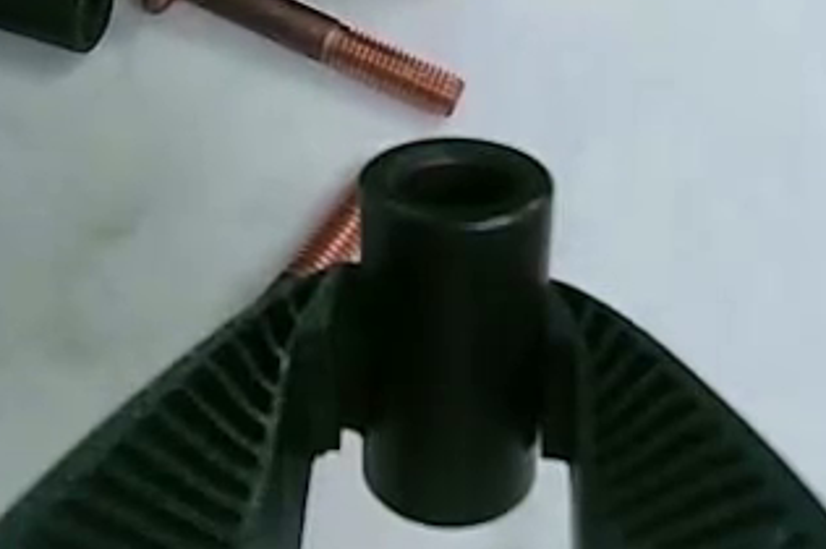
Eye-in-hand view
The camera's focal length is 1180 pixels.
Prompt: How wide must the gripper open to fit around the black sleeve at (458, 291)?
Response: 2.0 cm

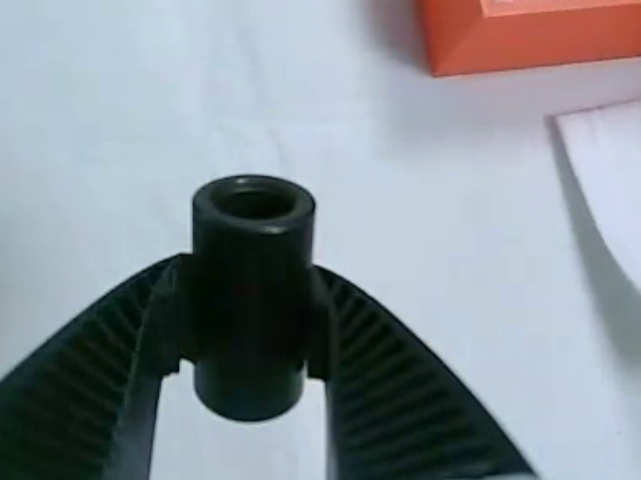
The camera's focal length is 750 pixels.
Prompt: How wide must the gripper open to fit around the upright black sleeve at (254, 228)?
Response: 2.3 cm

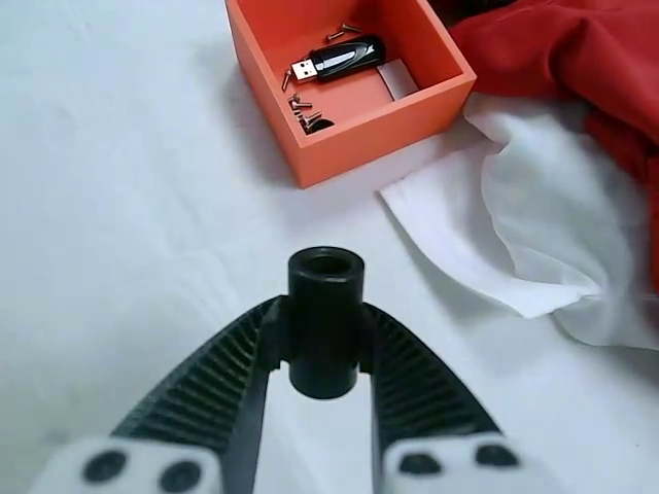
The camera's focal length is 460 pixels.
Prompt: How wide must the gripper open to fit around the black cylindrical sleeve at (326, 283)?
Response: 2.1 cm

